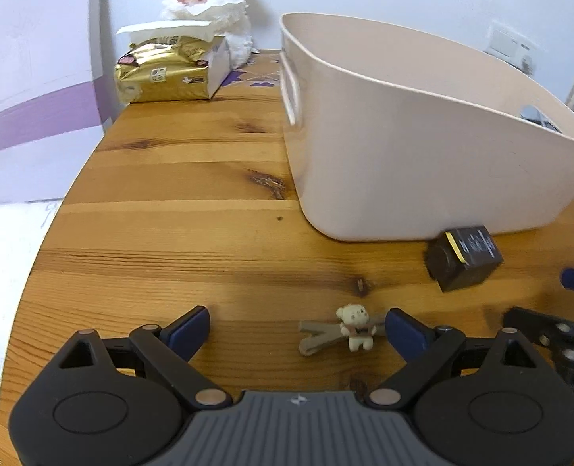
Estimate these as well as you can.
lens-to-beige basket near column 417, row 159 distance: 128 mm
the gold snack pack near column 163, row 73 depth value: 293 mm
distance camera to the point at column 488, row 227: 186 mm
camera proximity the point at column 185, row 104 vs the small bear hair clip near column 347, row 329: The small bear hair clip near column 347, row 329
proximity winner the point at column 168, row 159 vs the point at column 64, row 276: The point at column 64, row 276
